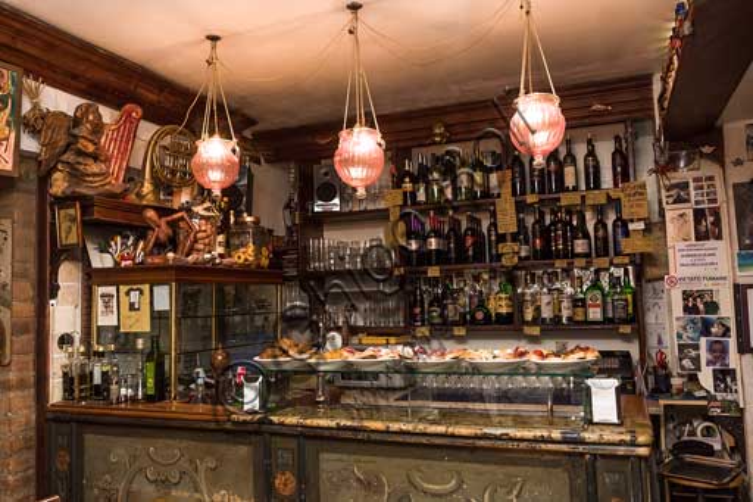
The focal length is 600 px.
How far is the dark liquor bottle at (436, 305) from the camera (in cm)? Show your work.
Edges: (436, 285), (436, 325)
Actual span ~ 28.8 cm
Apparent span = 325 - 285 = 40 px
Distance = focal length * actual span / apparent span = 600 * 28.8 / 40 = 432.0 cm
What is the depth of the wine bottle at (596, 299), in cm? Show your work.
Edges: (595, 270), (595, 322)
Actual span ~ 34.0 cm
Apparent span = 322 - 270 = 52 px
Distance = focal length * actual span / apparent span = 600 * 34.0 / 52 = 392.3 cm
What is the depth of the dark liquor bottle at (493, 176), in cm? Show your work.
Edges: (491, 150), (497, 195)
Actual span ~ 32.8 cm
Apparent span = sqrt((497 - 491)**2 + (195 - 150)**2) = 45 px
Distance = focal length * actual span / apparent span = 600 * 32.8 / 45 = 437.3 cm
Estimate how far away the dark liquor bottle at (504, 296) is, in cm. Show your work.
Edges: (504, 274), (504, 324)
Actual span ~ 34.9 cm
Apparent span = 324 - 274 = 50 px
Distance = focal length * actual span / apparent span = 600 * 34.9 / 50 = 418.8 cm
